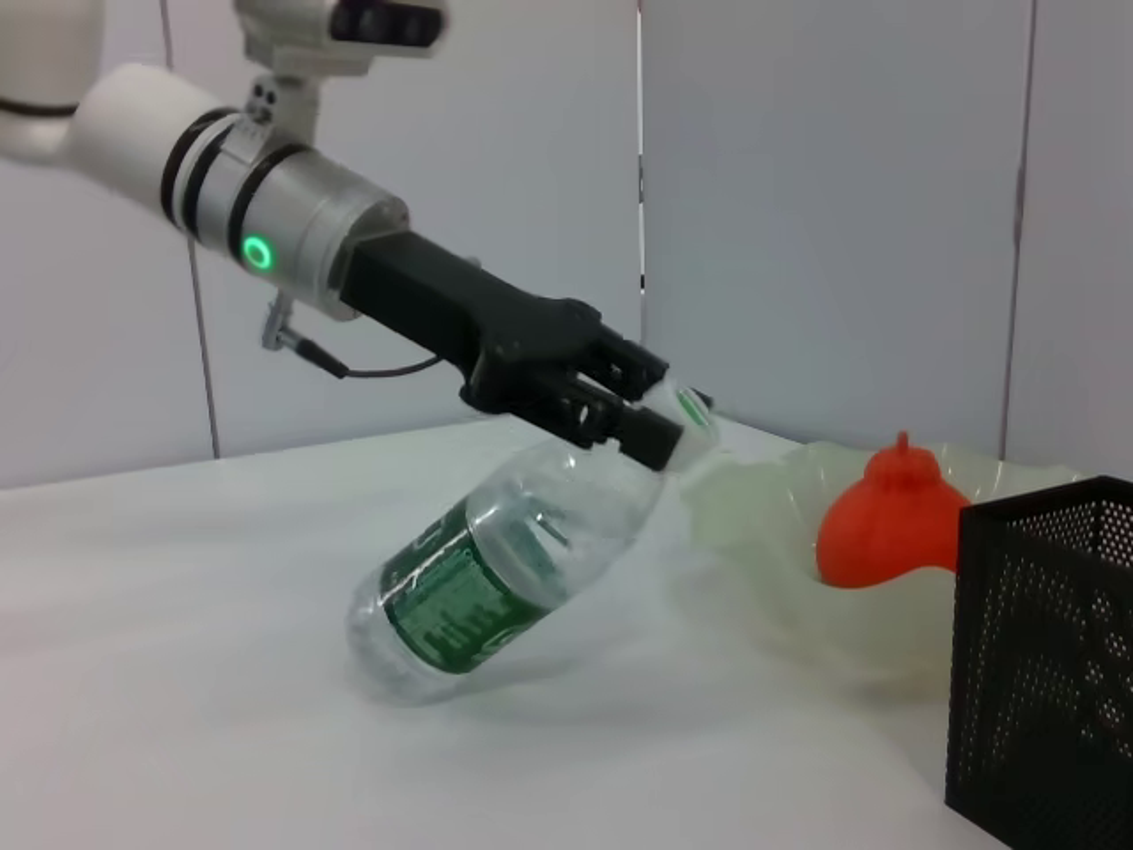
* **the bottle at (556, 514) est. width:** 5.9 centimetres
